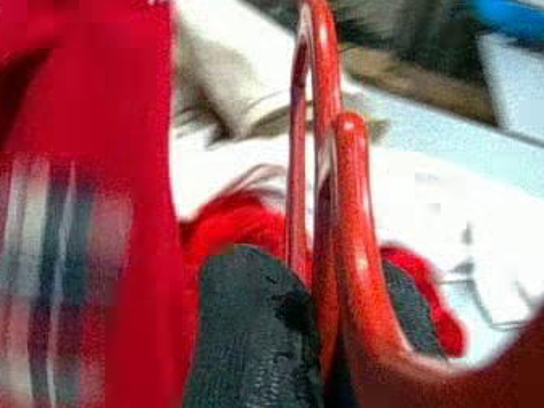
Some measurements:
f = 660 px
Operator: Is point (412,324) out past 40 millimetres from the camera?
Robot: Yep.
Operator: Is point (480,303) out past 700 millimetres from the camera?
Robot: Nope.
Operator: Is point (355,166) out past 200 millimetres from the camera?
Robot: Nope.
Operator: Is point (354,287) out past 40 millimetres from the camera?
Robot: Yep.
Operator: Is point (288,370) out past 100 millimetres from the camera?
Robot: Nope.
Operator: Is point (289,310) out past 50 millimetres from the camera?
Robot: Yep.
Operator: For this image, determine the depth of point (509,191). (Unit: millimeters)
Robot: About 500 millimetres.
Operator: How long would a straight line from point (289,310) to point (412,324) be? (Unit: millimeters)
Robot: About 14 millimetres.
